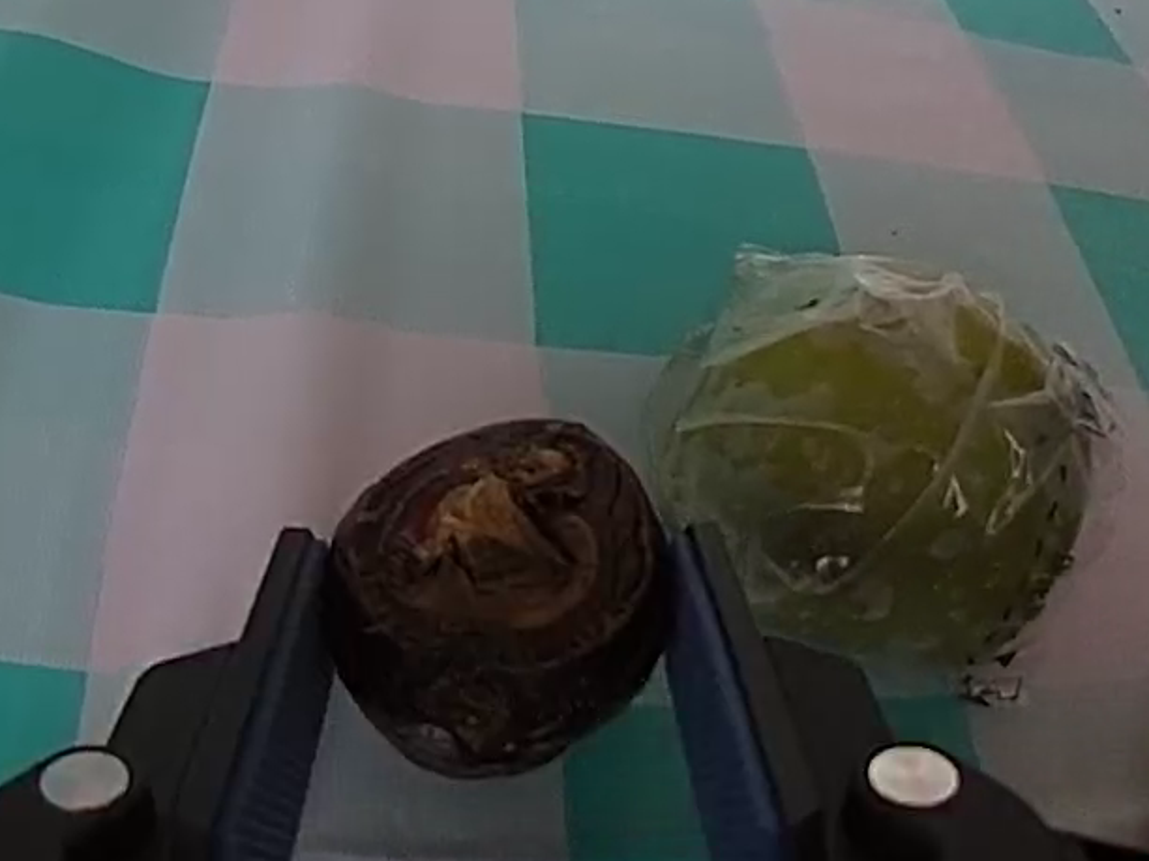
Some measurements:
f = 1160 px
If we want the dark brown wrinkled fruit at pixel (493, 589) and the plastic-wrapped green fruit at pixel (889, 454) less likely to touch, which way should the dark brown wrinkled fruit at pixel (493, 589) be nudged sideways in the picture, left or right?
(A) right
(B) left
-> B
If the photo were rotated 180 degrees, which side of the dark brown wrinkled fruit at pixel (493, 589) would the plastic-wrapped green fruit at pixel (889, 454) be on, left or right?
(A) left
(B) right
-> A
